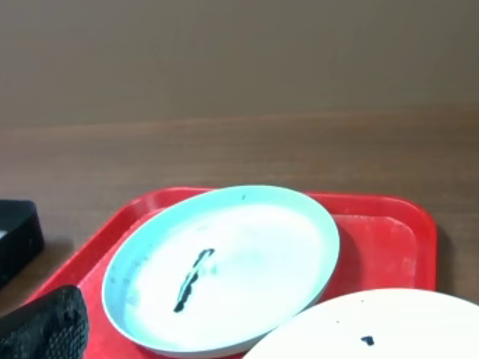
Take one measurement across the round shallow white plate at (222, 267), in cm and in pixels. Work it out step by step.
True size ≈ 18.5 cm
Edge pixels: (125, 335), (316, 202)
Size in the image = √((316 - 125)² + (335 - 202)²) = 233 px
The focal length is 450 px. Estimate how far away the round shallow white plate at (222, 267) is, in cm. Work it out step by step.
Depth = focal length · true size / size in the image = 450 · 18.5 / 233 = 35.7 cm
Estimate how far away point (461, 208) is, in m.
0.407
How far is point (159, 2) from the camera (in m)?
0.596
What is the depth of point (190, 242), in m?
0.410
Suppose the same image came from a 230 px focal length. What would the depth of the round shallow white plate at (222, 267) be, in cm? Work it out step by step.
Depth = focal length · true size / size in the image = 230 · 18.5 / 233 = 18.3 cm
